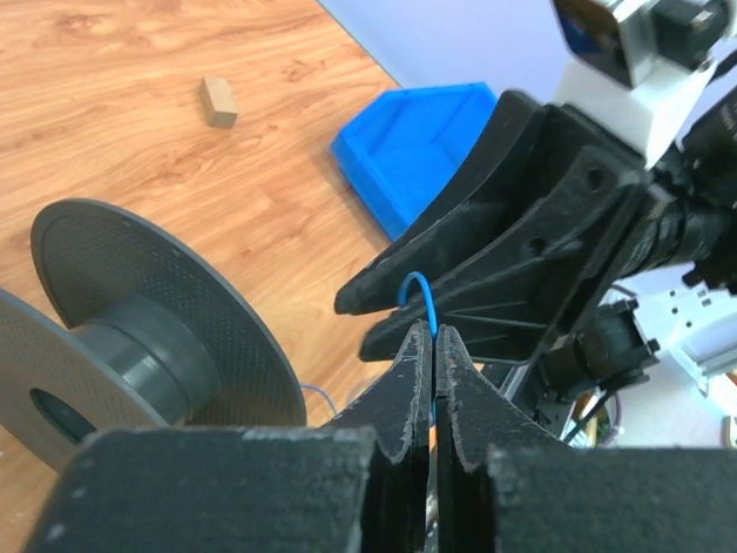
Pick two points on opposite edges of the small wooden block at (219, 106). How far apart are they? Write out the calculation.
Actual span ~ 5.7 cm
Edges: (210, 76), (226, 128)
Span in the image = sqrt((226 - 210)**2 + (128 - 76)**2) = 54 px
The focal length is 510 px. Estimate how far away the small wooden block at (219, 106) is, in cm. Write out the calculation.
Distance = focal length * actual span / span in the image = 510 * 5.7 / 54 = 53.8 cm
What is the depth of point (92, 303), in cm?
30.7
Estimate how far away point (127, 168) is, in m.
0.46
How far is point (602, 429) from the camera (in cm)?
63.1
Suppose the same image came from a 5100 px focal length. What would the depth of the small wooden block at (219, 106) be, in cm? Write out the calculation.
Distance = focal length * actual span / span in the image = 5100 * 5.7 / 54 = 538.3 cm
